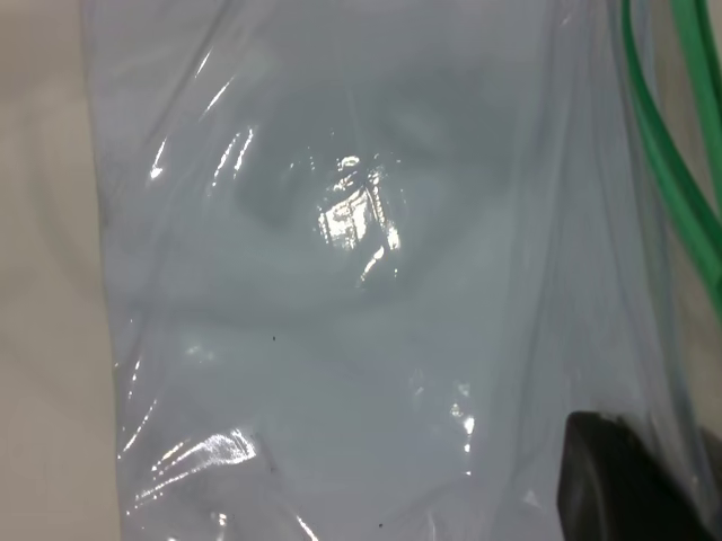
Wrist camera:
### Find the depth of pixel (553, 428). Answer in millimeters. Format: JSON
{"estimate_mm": 179}

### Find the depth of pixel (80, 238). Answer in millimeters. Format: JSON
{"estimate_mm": 281}

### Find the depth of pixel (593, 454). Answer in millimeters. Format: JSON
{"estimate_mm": 107}

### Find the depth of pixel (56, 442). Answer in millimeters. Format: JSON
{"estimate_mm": 260}

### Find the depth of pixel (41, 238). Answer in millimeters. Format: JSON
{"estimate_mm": 289}

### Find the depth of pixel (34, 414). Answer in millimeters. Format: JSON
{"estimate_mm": 269}

